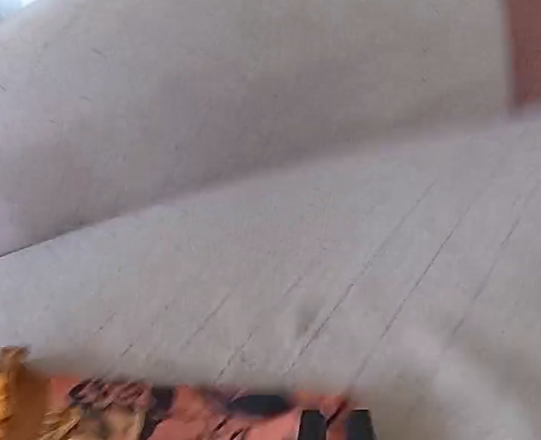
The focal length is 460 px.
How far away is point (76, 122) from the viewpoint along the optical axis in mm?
393

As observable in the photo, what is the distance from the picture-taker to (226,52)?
0.365m

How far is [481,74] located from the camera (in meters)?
0.351

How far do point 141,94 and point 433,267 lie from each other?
27.6 centimetres

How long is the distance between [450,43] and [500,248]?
0.569 feet

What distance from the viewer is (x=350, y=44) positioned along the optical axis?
353 mm

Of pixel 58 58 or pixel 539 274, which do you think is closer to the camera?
pixel 539 274

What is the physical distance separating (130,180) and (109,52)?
122 mm

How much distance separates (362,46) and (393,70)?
0.032 meters

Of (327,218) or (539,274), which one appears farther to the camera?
(327,218)

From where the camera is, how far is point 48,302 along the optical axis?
1.362 ft

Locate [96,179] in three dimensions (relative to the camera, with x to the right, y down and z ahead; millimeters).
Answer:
(-167, -43, 423)

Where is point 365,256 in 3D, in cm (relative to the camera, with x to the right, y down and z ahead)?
(7.1, 2.7, 34.0)

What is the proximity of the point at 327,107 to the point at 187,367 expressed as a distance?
23.3 cm

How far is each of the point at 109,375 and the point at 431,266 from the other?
0.828 ft

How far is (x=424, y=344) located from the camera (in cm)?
27.0

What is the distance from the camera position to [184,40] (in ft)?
1.203

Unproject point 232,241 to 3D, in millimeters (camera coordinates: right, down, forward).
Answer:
(-32, 18, 396)

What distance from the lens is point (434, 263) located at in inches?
12.48

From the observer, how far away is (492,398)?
0.228 meters
